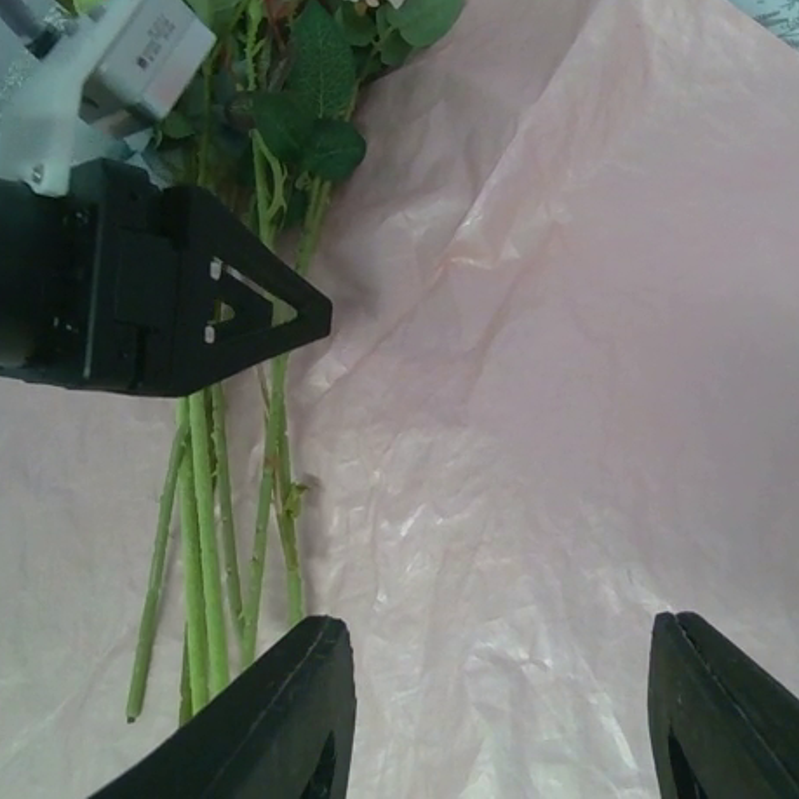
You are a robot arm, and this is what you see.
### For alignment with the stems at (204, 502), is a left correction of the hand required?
Yes

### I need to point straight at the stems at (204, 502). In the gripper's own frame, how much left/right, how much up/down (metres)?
0.132 metres to the left and 0.109 metres down

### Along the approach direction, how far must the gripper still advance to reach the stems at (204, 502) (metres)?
0.192 metres

